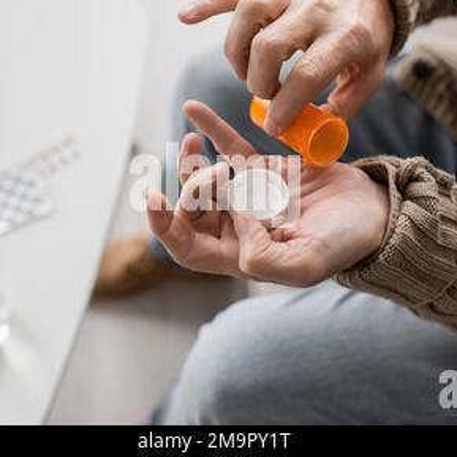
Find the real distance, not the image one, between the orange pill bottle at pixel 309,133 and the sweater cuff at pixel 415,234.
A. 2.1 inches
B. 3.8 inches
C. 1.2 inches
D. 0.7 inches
B
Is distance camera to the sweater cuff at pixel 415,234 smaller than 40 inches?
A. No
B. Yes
B
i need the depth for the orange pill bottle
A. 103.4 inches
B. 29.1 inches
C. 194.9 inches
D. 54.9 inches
B
